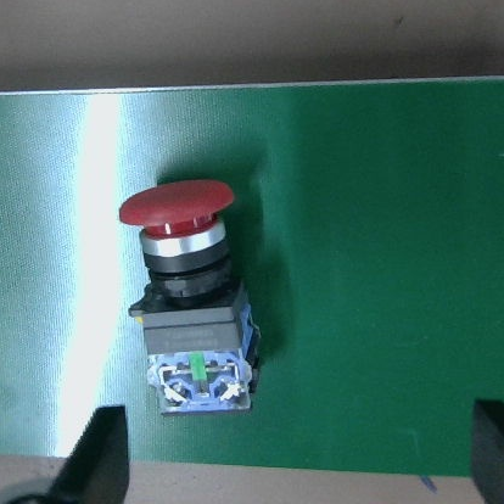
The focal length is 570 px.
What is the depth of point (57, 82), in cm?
27.8
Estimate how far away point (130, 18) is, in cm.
26.7
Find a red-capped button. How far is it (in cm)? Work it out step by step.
Location: (177, 208)
Edges: (121, 219), (232, 199)
Size in the image = √((232 − 121)² + (219 − 199)²) = 113 px
Physical size ≈ 3.7 cm
Depth = focal length × physical size / size in the image = 570 × 3.7 / 113 = 18.7 cm
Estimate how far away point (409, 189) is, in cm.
20.0
